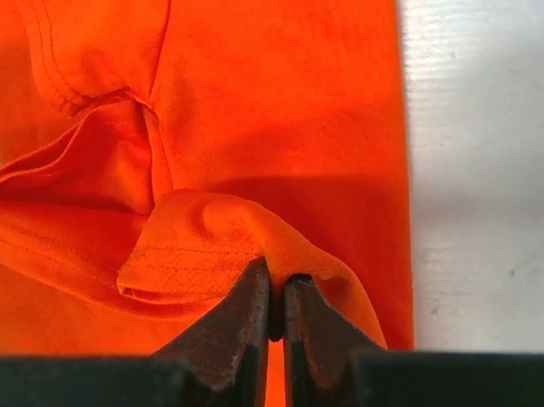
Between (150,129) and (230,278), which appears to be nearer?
(230,278)

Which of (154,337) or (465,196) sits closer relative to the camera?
(465,196)

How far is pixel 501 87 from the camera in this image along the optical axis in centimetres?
18.0

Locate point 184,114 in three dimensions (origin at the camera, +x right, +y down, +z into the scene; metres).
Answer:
(-0.037, -0.038, 0.213)

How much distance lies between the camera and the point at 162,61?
8.20 inches

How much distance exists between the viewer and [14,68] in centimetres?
25.1

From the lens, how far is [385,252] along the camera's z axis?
204mm

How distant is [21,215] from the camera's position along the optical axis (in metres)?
0.211

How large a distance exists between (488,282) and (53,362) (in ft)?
0.637

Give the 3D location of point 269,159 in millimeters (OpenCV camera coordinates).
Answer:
(-1, -19, 212)

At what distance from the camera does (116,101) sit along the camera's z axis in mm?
219

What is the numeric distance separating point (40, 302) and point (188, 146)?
4.20 inches

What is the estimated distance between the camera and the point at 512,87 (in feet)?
0.587

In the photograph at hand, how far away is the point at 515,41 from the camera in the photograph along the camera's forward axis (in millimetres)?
175

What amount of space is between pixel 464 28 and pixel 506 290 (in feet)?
0.339

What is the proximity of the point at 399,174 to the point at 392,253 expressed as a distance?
0.033 meters

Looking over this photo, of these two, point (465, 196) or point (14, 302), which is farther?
point (14, 302)

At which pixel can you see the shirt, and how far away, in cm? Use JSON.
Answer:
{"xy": [262, 76], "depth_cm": 20.4}
